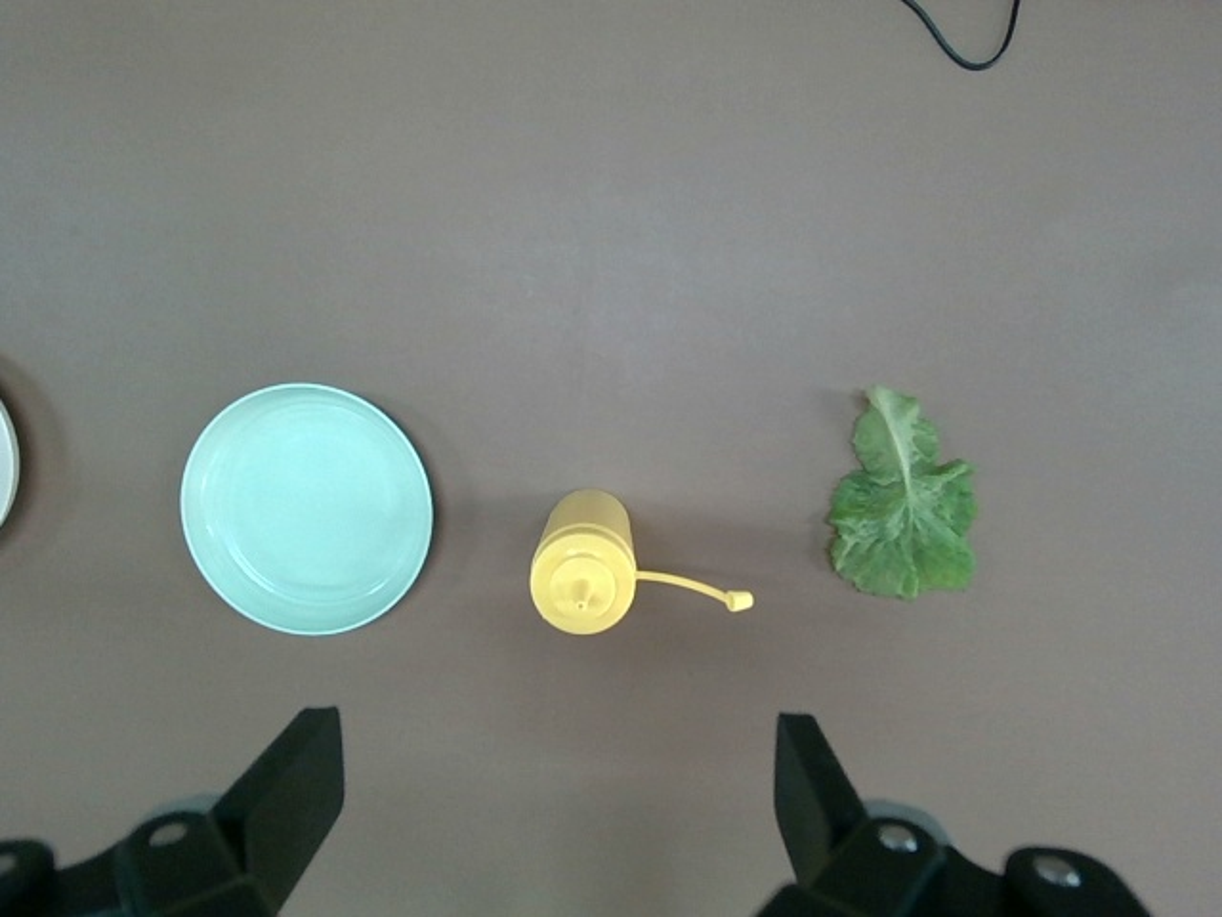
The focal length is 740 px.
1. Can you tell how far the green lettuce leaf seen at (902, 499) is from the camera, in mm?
Around 568 mm.
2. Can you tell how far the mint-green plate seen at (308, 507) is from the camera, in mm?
Around 591 mm.
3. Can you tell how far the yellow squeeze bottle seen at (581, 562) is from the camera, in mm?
Around 424 mm.
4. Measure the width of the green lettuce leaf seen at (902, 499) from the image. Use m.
Around 0.110 m.
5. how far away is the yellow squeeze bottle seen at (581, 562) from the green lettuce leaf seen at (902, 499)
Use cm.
Around 28.2 cm.
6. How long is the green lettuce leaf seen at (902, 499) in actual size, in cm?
Around 15.8 cm.
